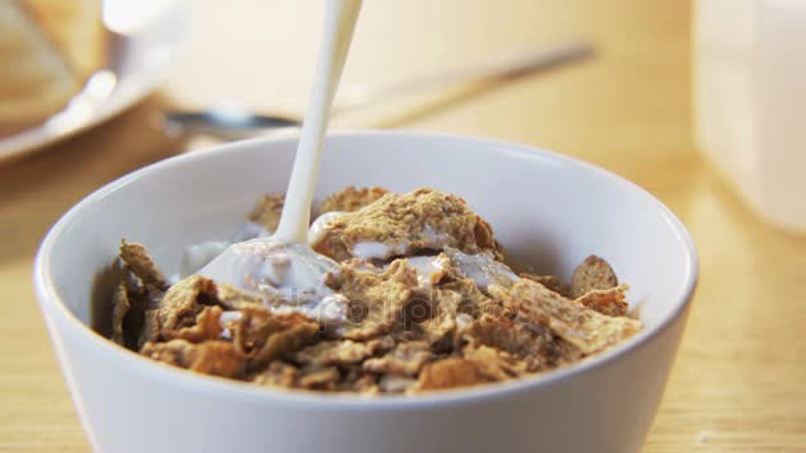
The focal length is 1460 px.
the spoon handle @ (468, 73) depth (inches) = 22.8
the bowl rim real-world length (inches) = 4.6
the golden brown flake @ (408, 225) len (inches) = 1.5
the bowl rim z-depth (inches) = 9.9
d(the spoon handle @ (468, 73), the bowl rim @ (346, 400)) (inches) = 13.4
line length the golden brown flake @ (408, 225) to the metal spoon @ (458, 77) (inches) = 9.9
